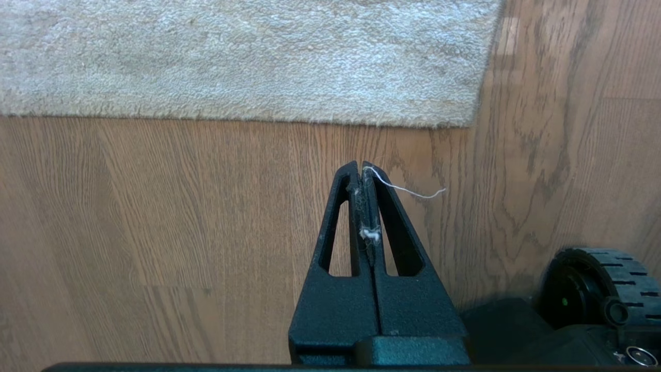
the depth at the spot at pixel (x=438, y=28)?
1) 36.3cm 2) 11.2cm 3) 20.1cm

1

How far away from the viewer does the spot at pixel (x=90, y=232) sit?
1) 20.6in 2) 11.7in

1

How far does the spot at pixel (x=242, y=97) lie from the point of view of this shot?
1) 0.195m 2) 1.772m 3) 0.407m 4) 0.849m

3

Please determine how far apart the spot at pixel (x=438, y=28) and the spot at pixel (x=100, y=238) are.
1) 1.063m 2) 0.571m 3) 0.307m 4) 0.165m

2

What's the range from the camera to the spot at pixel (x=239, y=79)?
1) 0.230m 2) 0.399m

2

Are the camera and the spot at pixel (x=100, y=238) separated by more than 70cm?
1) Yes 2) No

2

